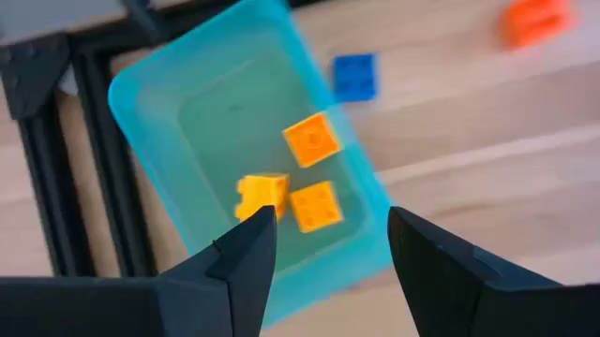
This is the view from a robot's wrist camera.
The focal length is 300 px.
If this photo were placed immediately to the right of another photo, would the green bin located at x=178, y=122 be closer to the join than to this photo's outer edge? yes
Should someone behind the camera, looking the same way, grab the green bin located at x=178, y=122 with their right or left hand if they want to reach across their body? right
